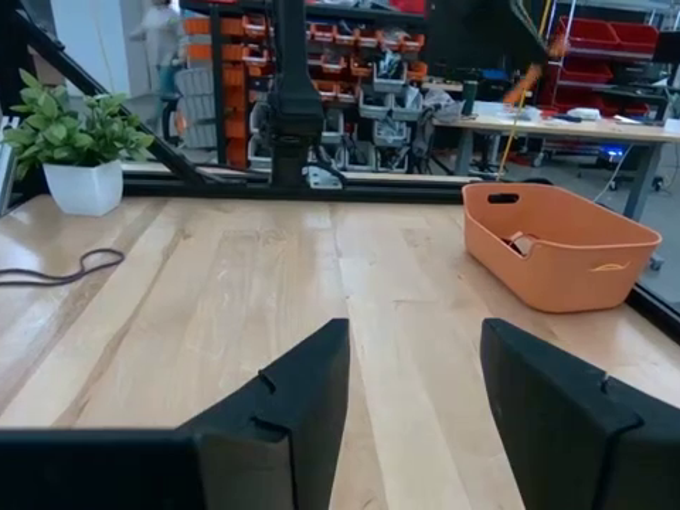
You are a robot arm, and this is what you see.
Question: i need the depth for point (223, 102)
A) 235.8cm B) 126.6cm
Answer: A) 235.8cm

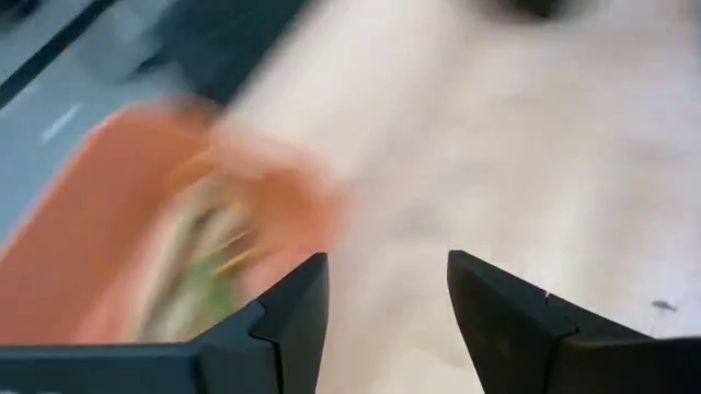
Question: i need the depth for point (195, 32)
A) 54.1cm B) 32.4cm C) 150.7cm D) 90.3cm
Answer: B) 32.4cm

